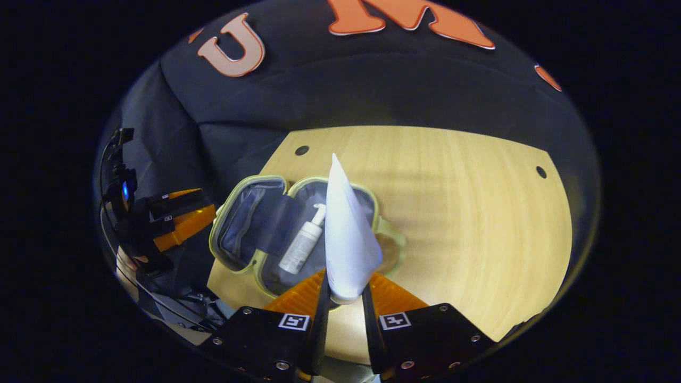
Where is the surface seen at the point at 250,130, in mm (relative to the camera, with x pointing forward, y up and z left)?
(561, 299, 364)

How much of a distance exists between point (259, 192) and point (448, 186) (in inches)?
20.64

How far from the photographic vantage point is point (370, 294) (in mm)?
97

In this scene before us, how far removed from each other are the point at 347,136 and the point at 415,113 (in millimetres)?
254

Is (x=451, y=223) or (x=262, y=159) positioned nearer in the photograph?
(x=451, y=223)

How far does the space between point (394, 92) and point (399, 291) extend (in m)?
0.477

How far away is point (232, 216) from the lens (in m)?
0.430

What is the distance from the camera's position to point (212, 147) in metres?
0.578

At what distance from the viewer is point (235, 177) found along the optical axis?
80.6cm

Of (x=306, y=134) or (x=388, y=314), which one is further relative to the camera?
(x=306, y=134)

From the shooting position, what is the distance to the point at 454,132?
1.455 feet

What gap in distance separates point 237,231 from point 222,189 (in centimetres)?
59.3

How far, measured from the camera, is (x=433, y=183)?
0.383 meters

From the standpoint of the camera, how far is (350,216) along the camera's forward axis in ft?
0.278

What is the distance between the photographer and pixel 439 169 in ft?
1.301

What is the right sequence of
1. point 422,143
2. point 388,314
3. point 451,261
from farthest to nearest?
1. point 422,143
2. point 451,261
3. point 388,314

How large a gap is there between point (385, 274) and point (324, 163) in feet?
1.299

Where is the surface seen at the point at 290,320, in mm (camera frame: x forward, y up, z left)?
(61, -71, 26)

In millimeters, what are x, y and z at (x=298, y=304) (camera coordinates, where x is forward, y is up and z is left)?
(83, -76, 26)

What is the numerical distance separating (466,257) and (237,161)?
0.955 meters

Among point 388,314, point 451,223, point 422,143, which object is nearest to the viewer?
point 388,314

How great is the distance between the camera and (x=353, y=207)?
86 millimetres

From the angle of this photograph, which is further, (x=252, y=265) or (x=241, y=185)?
(x=241, y=185)
